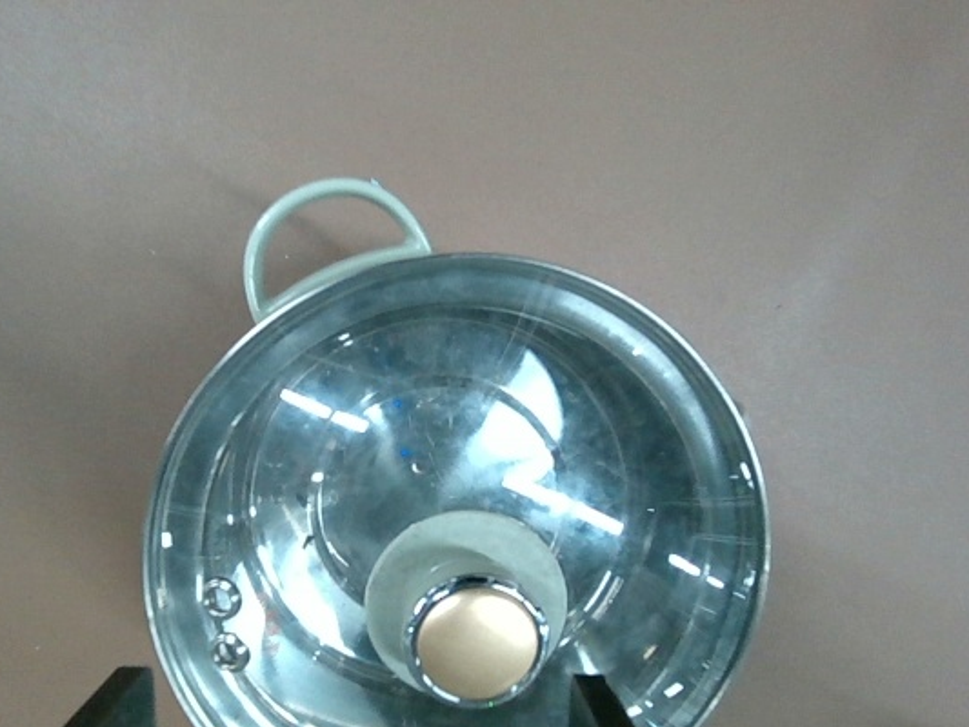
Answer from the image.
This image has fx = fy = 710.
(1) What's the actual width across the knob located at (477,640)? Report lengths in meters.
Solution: 0.061 m
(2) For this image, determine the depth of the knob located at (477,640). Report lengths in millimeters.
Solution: 214 mm
